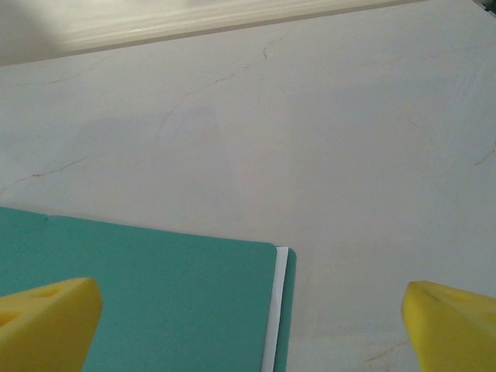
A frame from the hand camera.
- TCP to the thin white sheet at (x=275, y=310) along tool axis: 4.4 cm.
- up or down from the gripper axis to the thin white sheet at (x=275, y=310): Down.
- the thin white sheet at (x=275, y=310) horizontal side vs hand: Right.
